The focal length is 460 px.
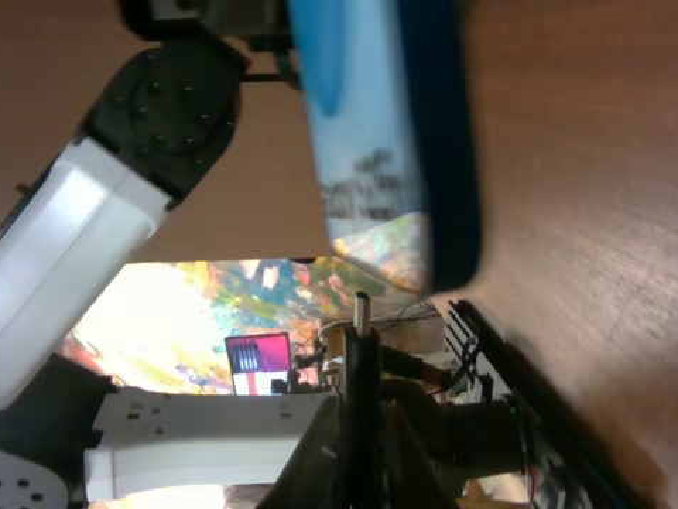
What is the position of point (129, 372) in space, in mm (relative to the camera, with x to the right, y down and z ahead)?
(-1127, 637, 2551)

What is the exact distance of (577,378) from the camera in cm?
35.3

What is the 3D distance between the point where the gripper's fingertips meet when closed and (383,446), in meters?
0.03

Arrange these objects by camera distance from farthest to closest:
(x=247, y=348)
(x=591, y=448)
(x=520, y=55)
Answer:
(x=247, y=348), (x=520, y=55), (x=591, y=448)

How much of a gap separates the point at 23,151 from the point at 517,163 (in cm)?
78.9

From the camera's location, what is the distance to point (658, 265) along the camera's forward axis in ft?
0.88

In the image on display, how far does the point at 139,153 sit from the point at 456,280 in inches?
8.94

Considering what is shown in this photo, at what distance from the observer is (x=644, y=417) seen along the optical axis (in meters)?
0.28

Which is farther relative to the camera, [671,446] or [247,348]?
[247,348]

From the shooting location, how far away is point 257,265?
8.246ft

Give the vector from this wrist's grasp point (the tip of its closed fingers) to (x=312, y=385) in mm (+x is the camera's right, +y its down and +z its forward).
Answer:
(-128, 594, 2128)

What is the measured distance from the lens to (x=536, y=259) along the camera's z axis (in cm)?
40.3

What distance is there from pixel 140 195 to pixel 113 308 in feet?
8.08

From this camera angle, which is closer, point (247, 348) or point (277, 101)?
point (277, 101)

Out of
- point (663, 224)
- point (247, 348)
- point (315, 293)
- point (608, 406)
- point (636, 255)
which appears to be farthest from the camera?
point (315, 293)

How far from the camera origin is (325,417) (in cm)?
8.2

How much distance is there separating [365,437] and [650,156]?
0.28 m

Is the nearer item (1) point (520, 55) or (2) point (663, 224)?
(2) point (663, 224)

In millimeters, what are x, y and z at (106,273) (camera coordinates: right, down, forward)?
(-130, 11, 266)

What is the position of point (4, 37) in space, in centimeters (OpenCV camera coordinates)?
(-51.6, -33.6, 74.2)

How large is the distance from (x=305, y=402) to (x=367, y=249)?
1.042ft

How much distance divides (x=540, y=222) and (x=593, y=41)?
0.482 feet

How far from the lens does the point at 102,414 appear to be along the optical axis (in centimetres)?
32.9

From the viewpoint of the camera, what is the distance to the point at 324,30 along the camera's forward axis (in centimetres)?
7.6

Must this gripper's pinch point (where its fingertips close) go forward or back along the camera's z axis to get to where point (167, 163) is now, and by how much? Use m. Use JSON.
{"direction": "forward", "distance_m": 0.147}

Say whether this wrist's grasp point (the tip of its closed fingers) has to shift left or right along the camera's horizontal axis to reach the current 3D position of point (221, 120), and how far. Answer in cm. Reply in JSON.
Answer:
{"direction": "left", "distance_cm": 6.6}

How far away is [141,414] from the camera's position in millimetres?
334
